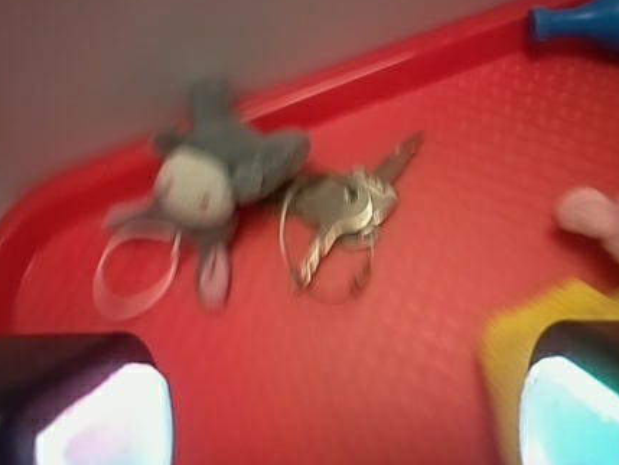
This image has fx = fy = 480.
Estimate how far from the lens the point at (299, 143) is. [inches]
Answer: Roughly 7.7 inches.
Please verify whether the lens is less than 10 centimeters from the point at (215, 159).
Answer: no
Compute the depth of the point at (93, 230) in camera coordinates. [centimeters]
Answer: I'd estimate 22.6 centimeters.
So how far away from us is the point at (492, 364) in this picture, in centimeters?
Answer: 16.2 centimeters, roughly.
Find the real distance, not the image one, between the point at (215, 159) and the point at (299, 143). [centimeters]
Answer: I'd say 3.5 centimeters.
